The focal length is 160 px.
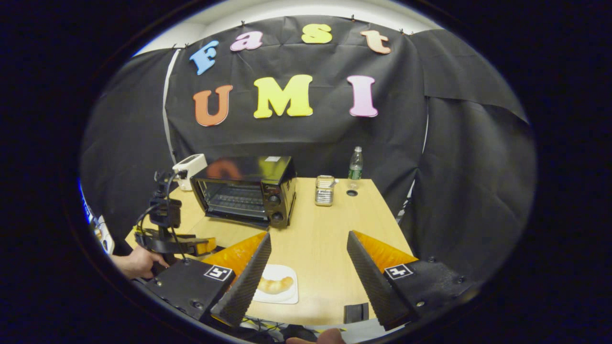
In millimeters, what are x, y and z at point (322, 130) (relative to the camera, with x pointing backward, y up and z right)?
(-798, 283, 82)

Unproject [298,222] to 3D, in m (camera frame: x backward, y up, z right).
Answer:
(-0.502, -0.182, -0.033)

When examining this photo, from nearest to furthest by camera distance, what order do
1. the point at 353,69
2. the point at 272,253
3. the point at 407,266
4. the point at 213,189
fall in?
the point at 407,266 → the point at 272,253 → the point at 213,189 → the point at 353,69

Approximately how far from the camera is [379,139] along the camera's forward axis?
794mm

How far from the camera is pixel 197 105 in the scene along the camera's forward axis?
27.43 inches

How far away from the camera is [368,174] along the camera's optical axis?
89.1 cm

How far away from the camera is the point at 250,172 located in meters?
0.460

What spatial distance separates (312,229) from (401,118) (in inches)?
32.97

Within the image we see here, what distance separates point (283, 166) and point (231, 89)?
69.5 cm

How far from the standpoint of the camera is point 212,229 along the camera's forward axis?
43.7 centimetres

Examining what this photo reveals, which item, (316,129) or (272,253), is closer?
(272,253)

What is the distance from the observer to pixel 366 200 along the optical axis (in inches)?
23.72

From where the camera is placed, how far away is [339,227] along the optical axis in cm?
47.4

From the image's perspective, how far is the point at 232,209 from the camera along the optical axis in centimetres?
48.3

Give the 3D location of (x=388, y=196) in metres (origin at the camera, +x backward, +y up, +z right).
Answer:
(-0.954, -0.166, 0.572)

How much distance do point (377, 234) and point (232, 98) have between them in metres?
1.042

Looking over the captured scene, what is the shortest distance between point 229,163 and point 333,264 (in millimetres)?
535

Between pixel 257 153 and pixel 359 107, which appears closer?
pixel 359 107

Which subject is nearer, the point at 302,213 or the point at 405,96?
the point at 302,213

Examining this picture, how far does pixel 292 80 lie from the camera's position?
0.686 meters

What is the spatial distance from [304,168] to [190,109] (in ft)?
3.062

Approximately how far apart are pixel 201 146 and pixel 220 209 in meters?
0.638

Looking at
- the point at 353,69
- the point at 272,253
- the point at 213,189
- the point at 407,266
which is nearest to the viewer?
the point at 407,266
